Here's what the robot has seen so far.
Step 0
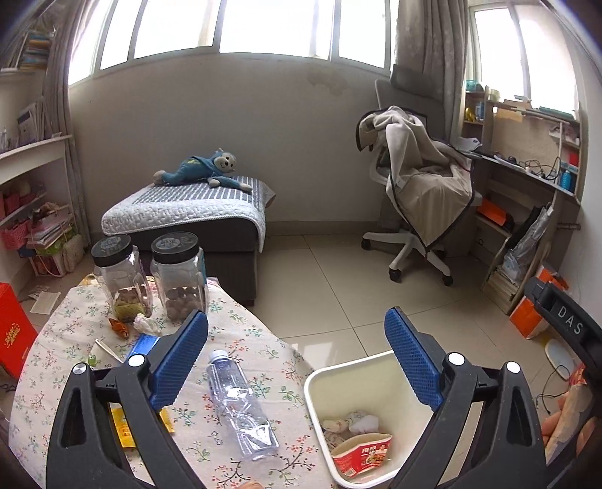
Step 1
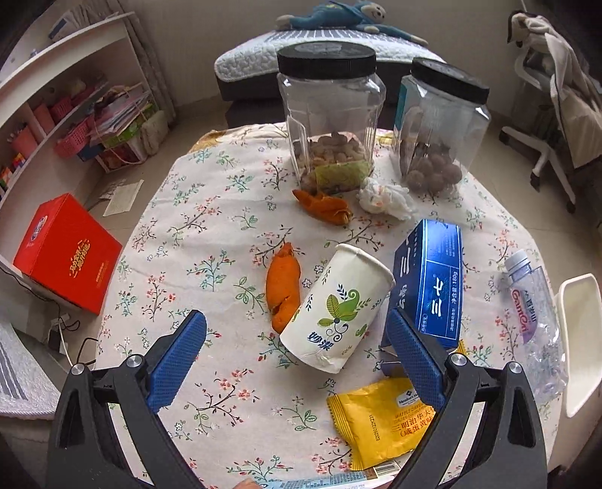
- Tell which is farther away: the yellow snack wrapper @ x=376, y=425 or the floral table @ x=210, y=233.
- The floral table is more distant.
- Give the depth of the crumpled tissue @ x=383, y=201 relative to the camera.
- About 222 millimeters.
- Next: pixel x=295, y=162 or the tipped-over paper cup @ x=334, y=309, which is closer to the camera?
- Should be the tipped-over paper cup @ x=334, y=309.
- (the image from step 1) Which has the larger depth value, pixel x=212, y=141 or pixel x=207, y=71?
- I'd go with pixel x=207, y=71.
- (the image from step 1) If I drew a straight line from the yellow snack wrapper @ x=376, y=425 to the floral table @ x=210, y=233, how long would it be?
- Roughly 259 millimeters in a straight line.
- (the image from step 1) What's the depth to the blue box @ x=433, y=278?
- The blue box @ x=433, y=278 sits about 151 millimeters away.
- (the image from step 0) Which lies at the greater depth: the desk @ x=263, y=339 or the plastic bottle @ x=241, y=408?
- The more distant is the desk.
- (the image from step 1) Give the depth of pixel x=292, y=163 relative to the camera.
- Around 304 millimeters.
